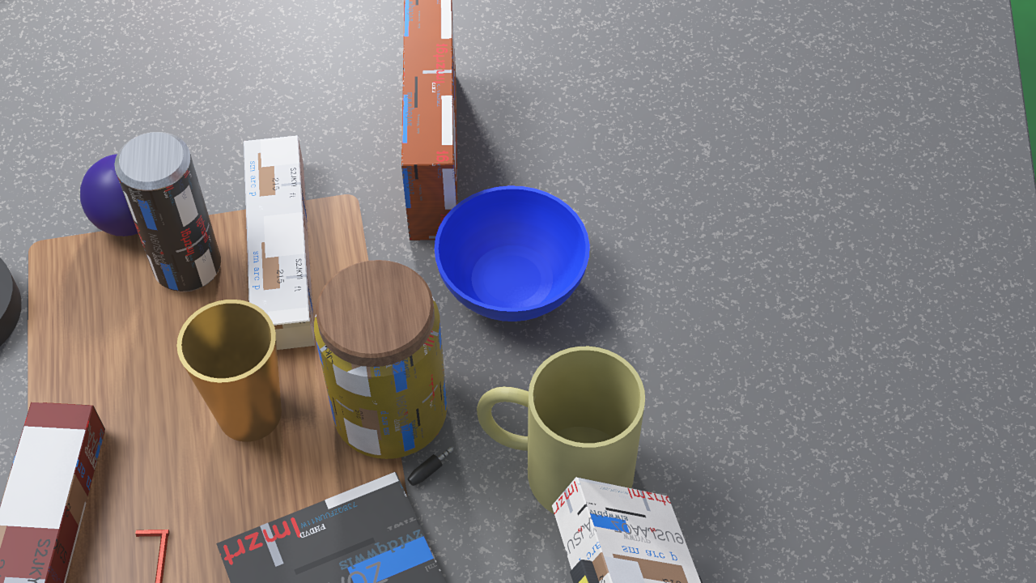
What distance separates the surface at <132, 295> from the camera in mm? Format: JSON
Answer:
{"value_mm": 1094}
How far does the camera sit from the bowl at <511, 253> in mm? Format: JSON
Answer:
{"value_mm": 1112}
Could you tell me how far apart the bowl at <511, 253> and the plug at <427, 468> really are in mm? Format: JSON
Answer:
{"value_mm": 200}
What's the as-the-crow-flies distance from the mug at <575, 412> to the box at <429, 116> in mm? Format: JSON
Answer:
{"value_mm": 252}
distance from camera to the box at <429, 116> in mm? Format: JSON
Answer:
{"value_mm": 1073}
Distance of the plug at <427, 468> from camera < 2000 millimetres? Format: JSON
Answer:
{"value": true}
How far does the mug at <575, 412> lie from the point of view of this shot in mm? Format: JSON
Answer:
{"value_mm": 1008}
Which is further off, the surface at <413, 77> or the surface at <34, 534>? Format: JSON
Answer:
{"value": "surface at <413, 77>"}
